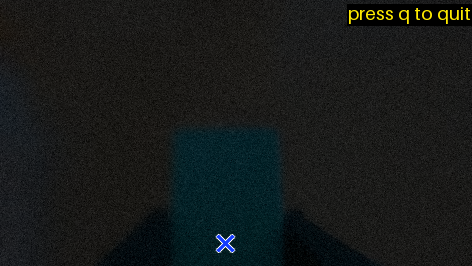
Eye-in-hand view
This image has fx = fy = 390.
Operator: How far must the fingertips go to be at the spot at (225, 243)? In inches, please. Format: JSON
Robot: {"answer_in": 0.6}
